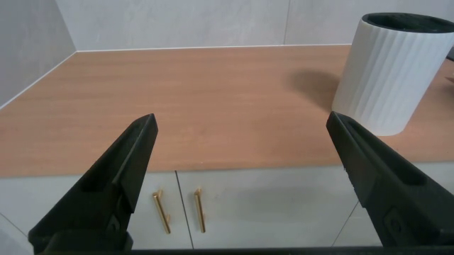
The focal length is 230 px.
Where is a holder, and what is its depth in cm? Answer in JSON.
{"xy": [390, 71], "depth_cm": 38.2}
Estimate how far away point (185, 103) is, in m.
0.549
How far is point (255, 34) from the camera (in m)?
0.851
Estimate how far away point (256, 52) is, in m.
0.840
